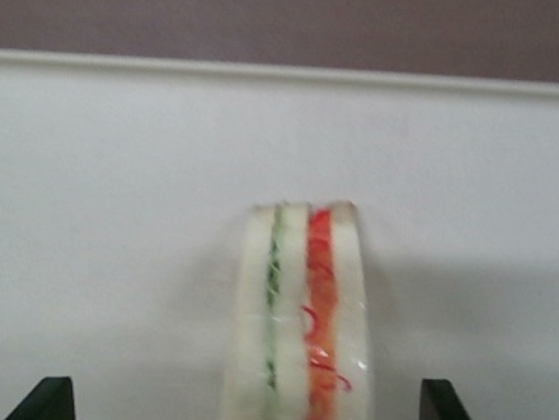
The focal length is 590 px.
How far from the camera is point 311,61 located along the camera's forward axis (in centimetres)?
26.8

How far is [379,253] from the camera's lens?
10.73 inches

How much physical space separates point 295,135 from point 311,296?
0.079 metres

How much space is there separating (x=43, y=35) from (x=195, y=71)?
0.073 meters

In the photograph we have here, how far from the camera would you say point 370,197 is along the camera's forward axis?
0.888 feet

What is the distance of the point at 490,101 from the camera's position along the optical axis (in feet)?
0.869

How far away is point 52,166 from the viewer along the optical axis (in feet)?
0.902

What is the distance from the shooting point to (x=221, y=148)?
27.1 centimetres

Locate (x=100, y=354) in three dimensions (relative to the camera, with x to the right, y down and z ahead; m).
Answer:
(-0.085, 0.069, 0.282)

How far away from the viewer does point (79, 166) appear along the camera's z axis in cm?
27.4

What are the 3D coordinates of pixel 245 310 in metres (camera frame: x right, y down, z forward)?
(-0.013, 0.039, 0.232)

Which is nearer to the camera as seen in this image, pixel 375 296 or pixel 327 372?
pixel 327 372

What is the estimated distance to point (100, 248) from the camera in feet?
0.910

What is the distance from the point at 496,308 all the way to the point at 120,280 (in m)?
0.177

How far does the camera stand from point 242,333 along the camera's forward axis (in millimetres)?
227

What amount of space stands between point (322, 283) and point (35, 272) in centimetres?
14.0

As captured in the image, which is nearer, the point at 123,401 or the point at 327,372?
the point at 327,372

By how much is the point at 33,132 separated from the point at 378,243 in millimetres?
168

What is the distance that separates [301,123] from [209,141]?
43 mm

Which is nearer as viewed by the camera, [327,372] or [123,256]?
[327,372]

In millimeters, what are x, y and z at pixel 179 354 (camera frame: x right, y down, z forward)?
(-47, 68, 280)
